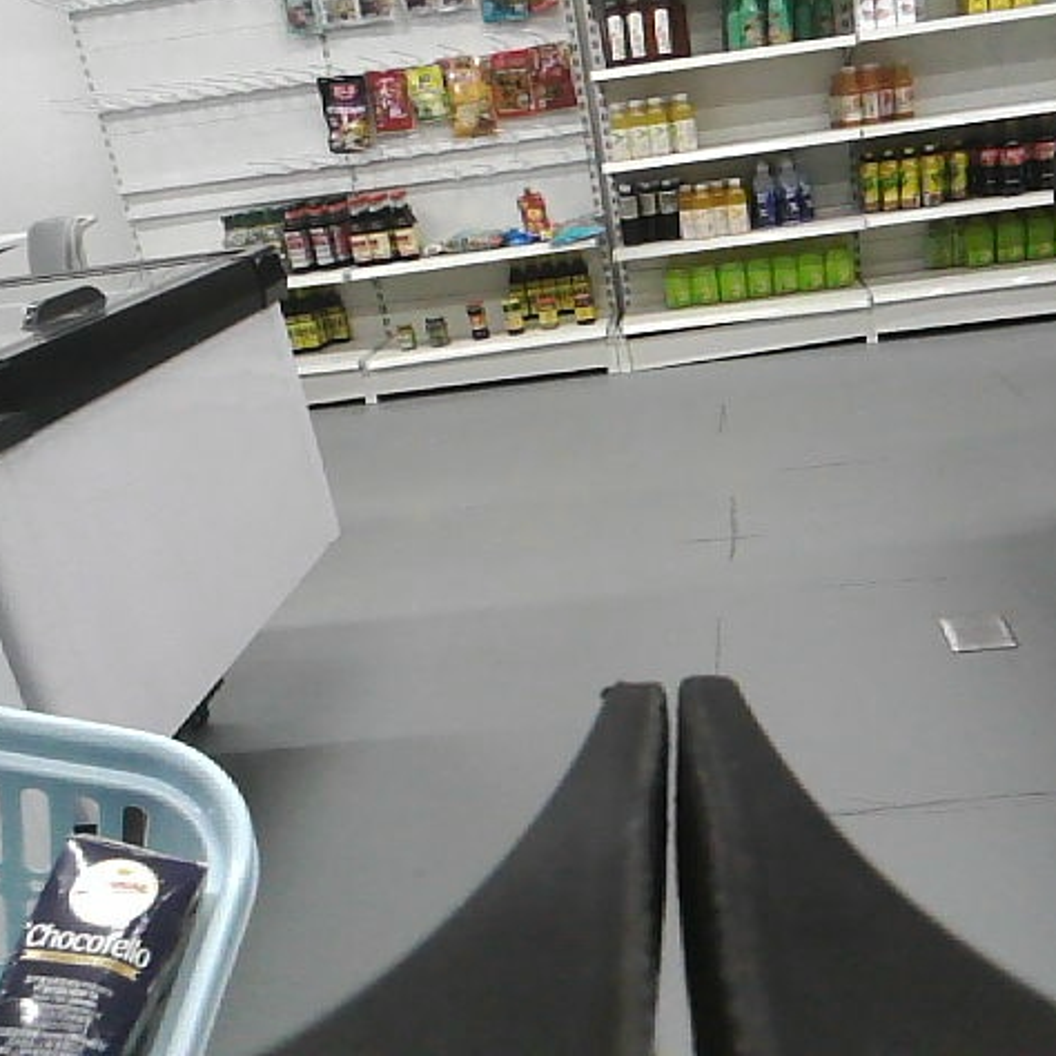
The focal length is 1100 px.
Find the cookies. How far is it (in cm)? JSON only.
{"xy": [83, 947], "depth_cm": 31.2}
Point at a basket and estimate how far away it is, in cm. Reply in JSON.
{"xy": [183, 823], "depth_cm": 36.7}
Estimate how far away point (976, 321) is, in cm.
388.3
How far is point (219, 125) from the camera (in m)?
4.163
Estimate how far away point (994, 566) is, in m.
2.217
